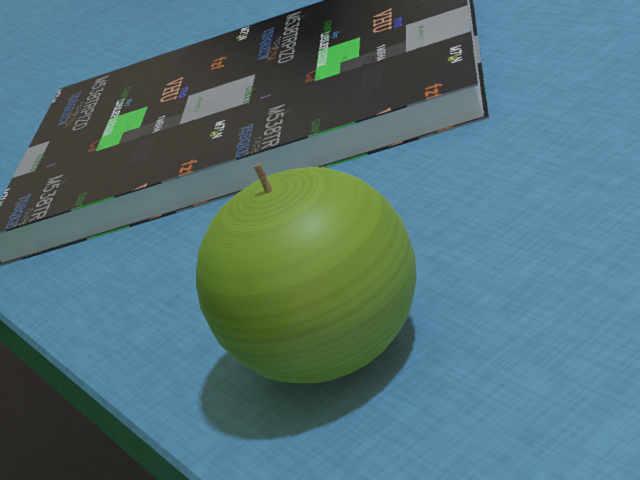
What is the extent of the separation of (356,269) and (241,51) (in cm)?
30.7

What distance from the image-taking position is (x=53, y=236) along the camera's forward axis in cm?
59.8

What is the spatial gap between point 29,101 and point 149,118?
175 mm

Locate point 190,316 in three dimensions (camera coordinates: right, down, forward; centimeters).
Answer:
(-5.1, 3.0, 50.4)

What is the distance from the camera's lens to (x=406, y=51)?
60.1 centimetres

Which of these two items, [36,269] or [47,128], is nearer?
[36,269]

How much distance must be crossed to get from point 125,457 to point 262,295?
4.609 feet

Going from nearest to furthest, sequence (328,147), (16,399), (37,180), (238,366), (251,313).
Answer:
(251,313) → (238,366) → (328,147) → (37,180) → (16,399)

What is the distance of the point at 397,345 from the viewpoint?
43.8 centimetres

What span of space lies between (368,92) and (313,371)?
200mm

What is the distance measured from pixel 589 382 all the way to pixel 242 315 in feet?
0.35

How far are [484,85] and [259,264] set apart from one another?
0.22m

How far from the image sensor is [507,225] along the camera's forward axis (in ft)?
1.56

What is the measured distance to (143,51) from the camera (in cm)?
79.5

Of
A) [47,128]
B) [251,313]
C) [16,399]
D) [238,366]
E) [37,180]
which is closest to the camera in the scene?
[251,313]

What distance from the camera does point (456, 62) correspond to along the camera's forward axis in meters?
0.57

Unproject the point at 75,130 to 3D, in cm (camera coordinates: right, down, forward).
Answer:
(-12.7, -5.7, 67.1)

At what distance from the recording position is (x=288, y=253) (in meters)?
0.40

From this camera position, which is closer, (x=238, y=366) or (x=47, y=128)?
(x=238, y=366)

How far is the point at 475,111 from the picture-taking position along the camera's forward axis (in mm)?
554

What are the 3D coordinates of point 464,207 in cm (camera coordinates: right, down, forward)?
(5.6, -1.3, 49.8)

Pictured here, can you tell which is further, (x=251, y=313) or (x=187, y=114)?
(x=187, y=114)

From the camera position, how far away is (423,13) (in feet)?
2.08
